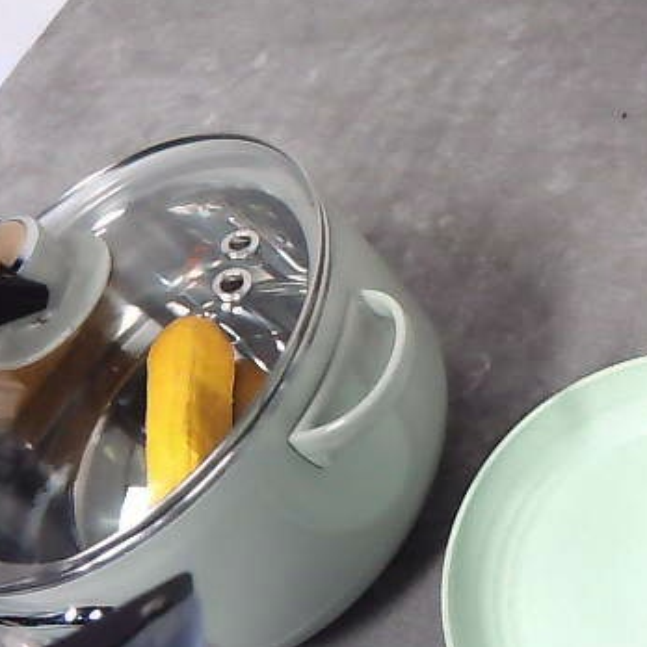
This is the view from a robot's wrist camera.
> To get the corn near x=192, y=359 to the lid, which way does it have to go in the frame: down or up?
down
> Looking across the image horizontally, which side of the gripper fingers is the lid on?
left
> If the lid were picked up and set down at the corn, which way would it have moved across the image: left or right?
right
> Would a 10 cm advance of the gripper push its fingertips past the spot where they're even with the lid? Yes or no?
no
